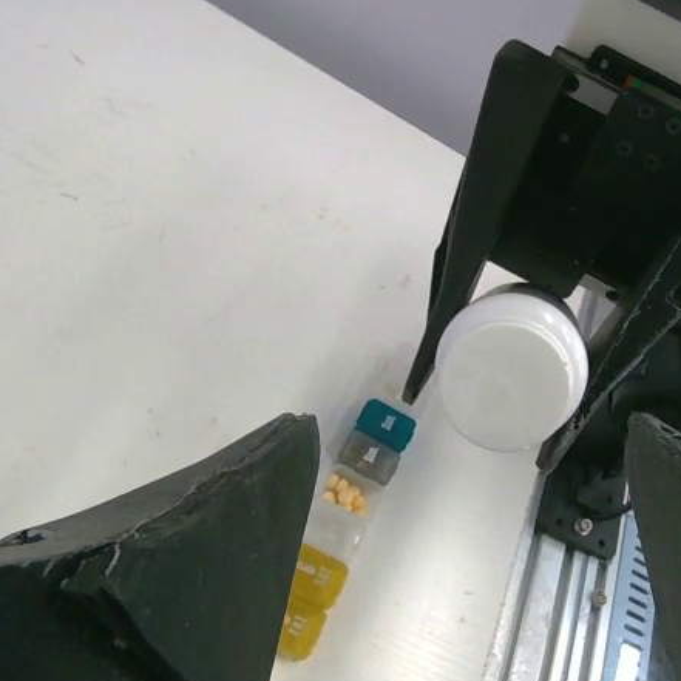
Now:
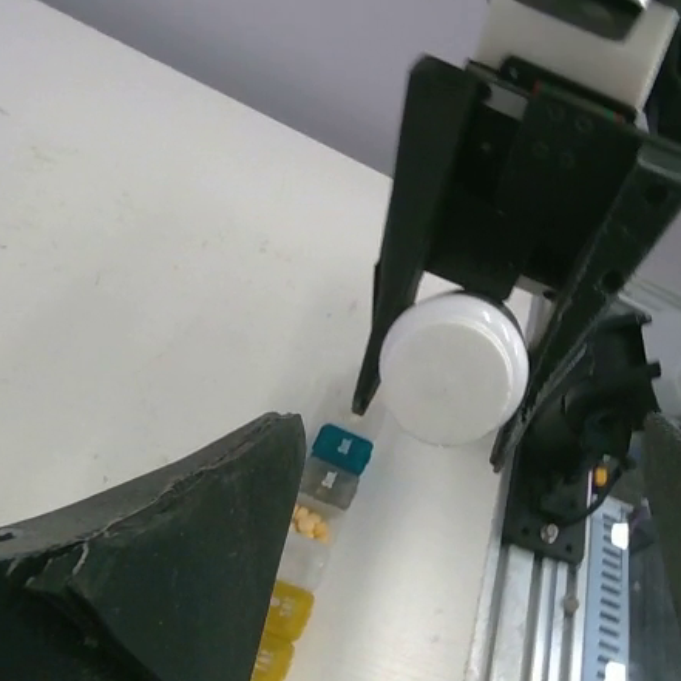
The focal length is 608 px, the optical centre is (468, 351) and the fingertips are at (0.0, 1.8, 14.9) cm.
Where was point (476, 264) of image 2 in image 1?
[541, 257]
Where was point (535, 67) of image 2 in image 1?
[627, 60]
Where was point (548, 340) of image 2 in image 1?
[610, 348]
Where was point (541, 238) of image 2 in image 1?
[612, 239]
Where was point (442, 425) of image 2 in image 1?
[493, 428]
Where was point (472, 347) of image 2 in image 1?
[532, 352]
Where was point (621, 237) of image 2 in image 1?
out of view
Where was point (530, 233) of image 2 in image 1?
[599, 237]
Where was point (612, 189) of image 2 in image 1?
out of view
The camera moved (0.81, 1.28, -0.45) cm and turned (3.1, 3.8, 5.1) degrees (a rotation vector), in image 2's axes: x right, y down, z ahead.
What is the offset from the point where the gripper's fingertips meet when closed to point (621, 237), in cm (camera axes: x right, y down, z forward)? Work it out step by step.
Match in image 1: out of view, so can't triangulate
Depth ≈ 20.3 cm
Right of the camera = (x − centre x) × depth / focal length = (621 − 468) × 20.3 / 608 = 5.1 cm
Down from the camera = (y − centre y) × depth / focal length = (237 − 351) × 20.3 / 608 = -3.8 cm
From the fingertips = (right, down, depth) − fingertips = (5.1, -3.8, 20.3) − (0.0, 1.8, 14.9) = (5.1, -5.6, 5.4) cm
Would closing now pinch that exact spot? no
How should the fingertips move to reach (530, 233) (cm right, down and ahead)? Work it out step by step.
Match in image 1: (599, 237)
Lens distortion: small
With the camera's turn undone = (599, 237) rotated by (-3.1, -3.8, -5.1) degrees = (547, 263)
Shift in y = 263 − 233 = 30 px
Pixels from centre = 263 − 351 = -88 px
Depth = (focal length × move down − pixels from centre × move ahead) / shift = (608 × 1.28 − (-88) × (-0.45)) / 30 = (778.24 − 39.6) / 30 = 738.64 / 30 = 24.6 cm
Right of the camera = (x − centre x) × depth / focal length = (530 − 468) × 24.6 / 608 = 2.5 cm
Down from the camera = (y − centre y) × depth / focal length = (233 − 351) × 24.6 / 608 = -4.8 cm
From the fingertips = (right, down, depth) − fingertips = (2.5, -4.8, 24.6) − (0.0, 1.8, 14.9) = (2.5, -6.6, 9.7) cm
Would closing now pinch that exact spot? no
